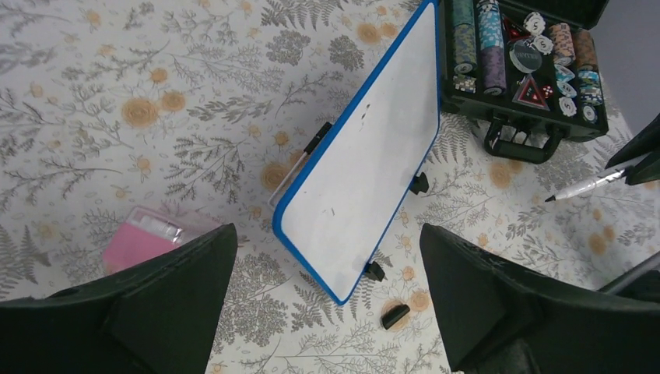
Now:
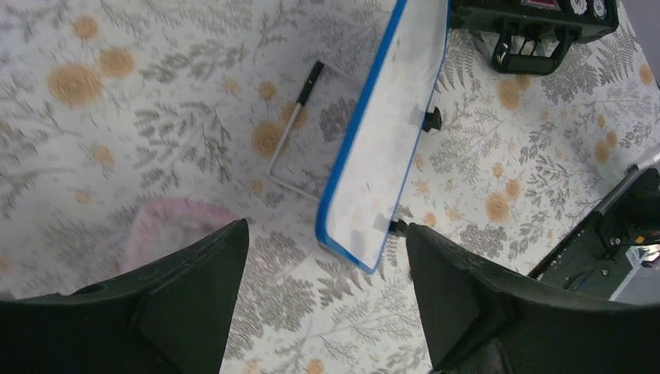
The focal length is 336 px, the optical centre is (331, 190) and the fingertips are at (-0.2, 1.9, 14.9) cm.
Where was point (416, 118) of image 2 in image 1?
[405, 180]
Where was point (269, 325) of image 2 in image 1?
[241, 335]
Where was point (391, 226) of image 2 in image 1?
[366, 267]
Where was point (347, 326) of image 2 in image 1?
[312, 354]
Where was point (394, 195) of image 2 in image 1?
[374, 240]
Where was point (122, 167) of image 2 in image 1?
[156, 176]
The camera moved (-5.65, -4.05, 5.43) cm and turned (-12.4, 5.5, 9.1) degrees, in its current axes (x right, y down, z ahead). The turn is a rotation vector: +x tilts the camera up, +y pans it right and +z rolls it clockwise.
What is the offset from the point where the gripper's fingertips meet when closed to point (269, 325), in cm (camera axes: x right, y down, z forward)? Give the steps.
Same point in image 1: (241, 335)
Lens distortion: small
Without the rotation = (241, 335) rotated by (12.4, -5.5, -9.1) degrees = (231, 272)
Disparity in y = 272 - 325 = -53 px
Pixels from centre = 272 - 190 = 82 px
Depth = (focal length * move down - pixels from centre * move ahead) / disparity = (336 * (-4.05) - 82 * 5.43) / (-53) = (-1360.8 - 445.26) / (-53) = -1806.06 / (-53) = 34.1 cm
Right of the camera = (x - centre x) * depth / focal length = (269 - 331) * 34.1 / 336 = -6.3 cm
Down from the camera = (y - centre y) * depth / focal length = (325 - 190) * 34.1 / 336 = 13.7 cm
From the fingertips = (right, down, depth) - fingertips = (-6.3, 13.7, 34.1) - (-0.2, 1.9, 14.9) = (-6.1, 11.8, 19.2) cm
Between the fingers? no
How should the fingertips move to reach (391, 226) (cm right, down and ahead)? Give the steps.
Same point in image 1: (366, 267)
Lens distortion: small
Without the rotation = (366, 267) rotated by (12.4, -5.5, -9.1) degrees = (339, 189)
Disparity in x = 339 - 391 = -52 px
Pixels from centre = 339 - 331 = 8 px
Depth = (focal length * move right - pixels from centre * move ahead) / disparity = (336 * (-5.65) - 8 * 5.43) / (-52) = (-1898.4 - 43.44) / (-52) = -1941.84 / (-52) = 37.3 cm
Right of the camera = (x - centre x) * depth / focal length = (391 - 331) * 37.3 / 336 = 6.7 cm
Down from the camera = (y - centre y) * depth / focal length = (226 - 190) * 37.3 / 336 = 4.0 cm
From the fingertips = (right, down, depth) - fingertips = (6.7, 4.0, 37.3) - (-0.2, 1.9, 14.9) = (6.9, 2.1, 22.4) cm
Between the fingers? no
